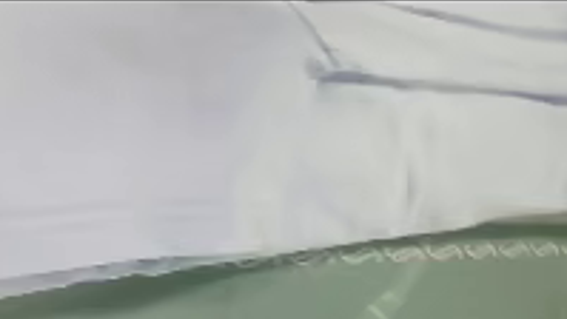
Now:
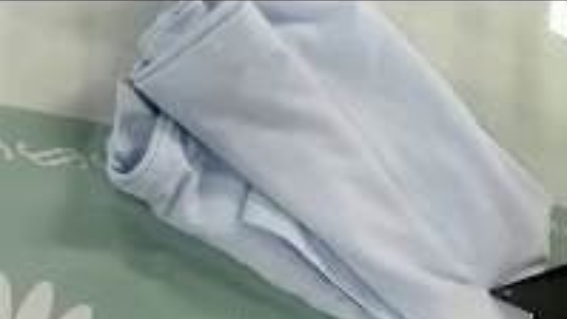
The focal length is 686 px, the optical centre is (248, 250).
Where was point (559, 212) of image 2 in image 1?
out of view
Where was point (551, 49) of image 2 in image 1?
out of view
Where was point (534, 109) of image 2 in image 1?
out of view
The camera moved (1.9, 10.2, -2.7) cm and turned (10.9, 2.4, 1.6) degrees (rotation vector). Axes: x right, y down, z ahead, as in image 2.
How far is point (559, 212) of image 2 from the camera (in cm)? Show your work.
Match in image 1: out of view, so can't triangulate
Depth by eye ≈ 57.7 cm
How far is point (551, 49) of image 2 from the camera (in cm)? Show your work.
Match in image 1: out of view, so can't triangulate
Depth by eye ≈ 58.1 cm
